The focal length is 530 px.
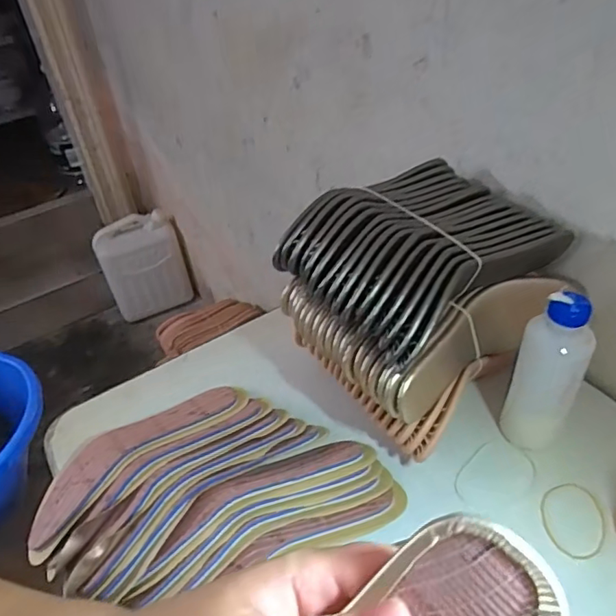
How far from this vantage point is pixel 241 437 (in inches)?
20.78

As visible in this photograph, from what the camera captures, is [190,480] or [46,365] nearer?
[190,480]

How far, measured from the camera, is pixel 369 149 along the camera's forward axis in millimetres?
740

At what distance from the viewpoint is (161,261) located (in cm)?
182.5

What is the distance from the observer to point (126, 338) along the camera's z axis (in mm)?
1862

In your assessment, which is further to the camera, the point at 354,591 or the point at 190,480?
the point at 190,480

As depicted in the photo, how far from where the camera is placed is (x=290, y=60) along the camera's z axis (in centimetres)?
82.3

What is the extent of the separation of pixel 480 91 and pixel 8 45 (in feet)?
7.738

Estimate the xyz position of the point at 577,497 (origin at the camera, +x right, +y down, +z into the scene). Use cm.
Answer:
(24.6, 17.3, 48.8)

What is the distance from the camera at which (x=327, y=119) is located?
79.2 cm

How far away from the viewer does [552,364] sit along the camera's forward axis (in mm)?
464

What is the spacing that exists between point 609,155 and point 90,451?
22.16 inches

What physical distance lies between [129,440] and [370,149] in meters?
0.484

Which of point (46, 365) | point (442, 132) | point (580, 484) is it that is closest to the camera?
point (580, 484)

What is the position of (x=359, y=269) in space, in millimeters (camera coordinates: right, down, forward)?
(41, -31, 434)

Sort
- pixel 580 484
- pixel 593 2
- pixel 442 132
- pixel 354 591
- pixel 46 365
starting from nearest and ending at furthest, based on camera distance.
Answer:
1. pixel 354 591
2. pixel 593 2
3. pixel 580 484
4. pixel 442 132
5. pixel 46 365

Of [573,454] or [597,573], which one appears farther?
[573,454]

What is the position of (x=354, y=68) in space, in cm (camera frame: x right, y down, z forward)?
(6.1, -31.3, 70.0)

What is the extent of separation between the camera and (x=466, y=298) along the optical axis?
51.2cm

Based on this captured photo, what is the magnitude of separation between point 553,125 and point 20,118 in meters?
2.576

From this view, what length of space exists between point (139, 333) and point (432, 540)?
178.5 centimetres

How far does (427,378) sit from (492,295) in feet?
0.351

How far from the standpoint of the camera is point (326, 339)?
1.652 ft
